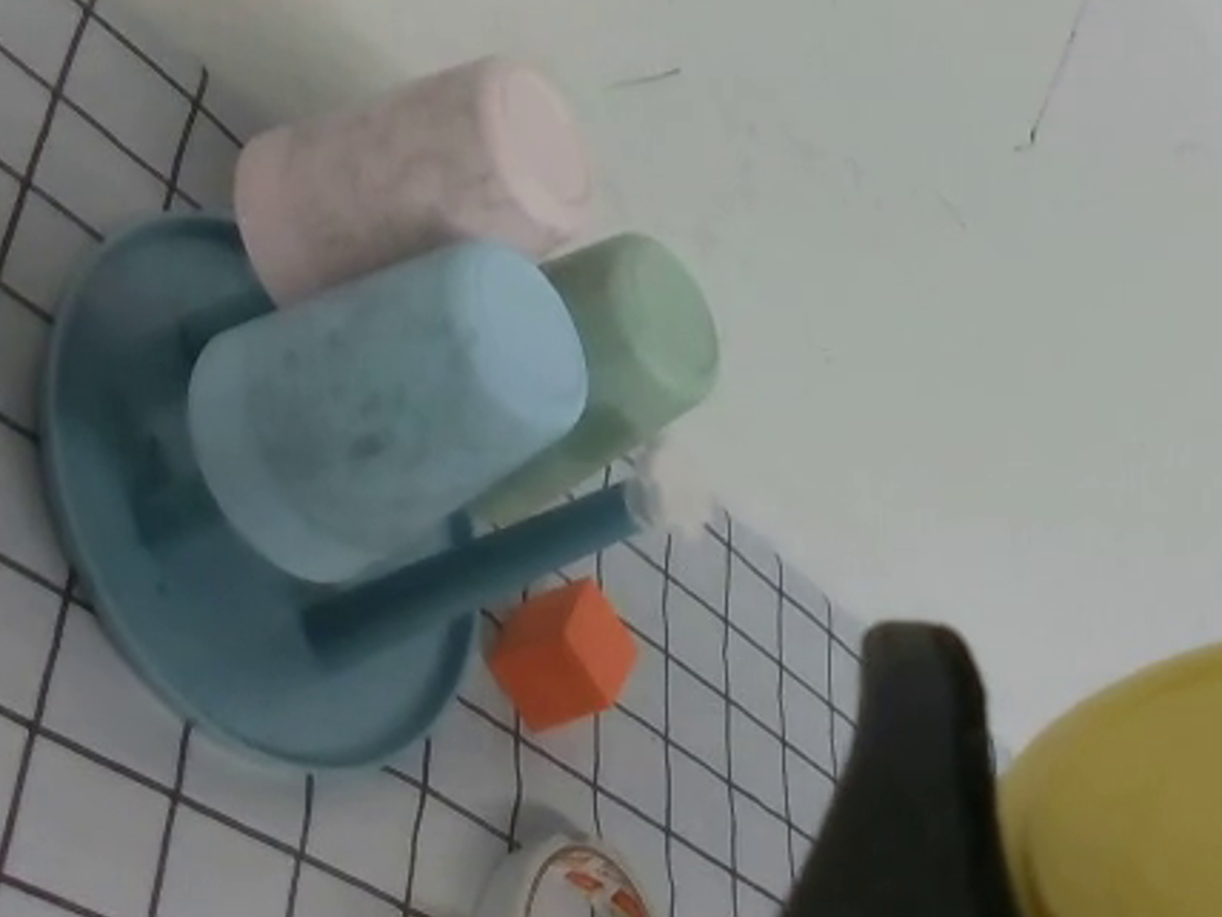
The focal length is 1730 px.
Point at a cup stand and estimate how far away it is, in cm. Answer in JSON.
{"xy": [161, 535], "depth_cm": 48.1}
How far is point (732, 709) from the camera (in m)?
0.724
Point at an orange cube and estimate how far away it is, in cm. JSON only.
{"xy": [555, 655], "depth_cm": 58.3}
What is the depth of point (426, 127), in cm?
47.2
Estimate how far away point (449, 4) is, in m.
0.618
